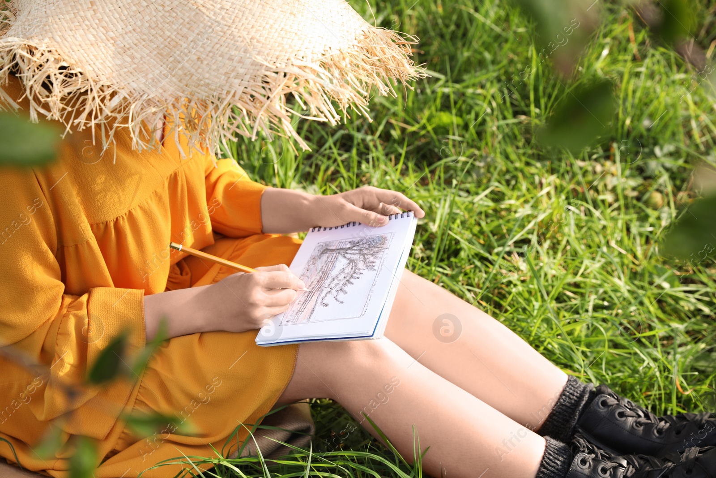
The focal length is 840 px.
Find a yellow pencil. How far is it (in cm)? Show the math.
Location: (215, 259)
Opposite edges: (169, 243), (309, 291)
Apparent size = √((309 − 169)² + (291 − 243)²) = 148 px
Real size ≈ 16.9 cm
Distance = focal length × real size / apparent size = 840 × 16.9 / 148 = 95.9 cm
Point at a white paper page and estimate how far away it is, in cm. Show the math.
Location: (343, 282)
Opposite edges: (257, 343), (412, 216)
Apparent size = √((412 − 257)² + (343 − 216)²) = 200 px
Real size ≈ 22.4 cm
Distance = focal length × real size / apparent size = 840 × 22.4 / 200 = 94.1 cm
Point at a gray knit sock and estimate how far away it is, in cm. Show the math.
Location: (568, 410)
Opposite edges: (551, 437), (583, 383)
Apparent size = √((583 − 551)² + (437 − 383)²) = 63 px
Real size ≈ 7.2 cm
Distance = focal length × real size / apparent size = 840 × 7.2 / 63 = 96.0 cm
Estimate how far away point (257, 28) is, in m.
0.774
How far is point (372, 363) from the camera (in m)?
0.892
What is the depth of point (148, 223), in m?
0.922
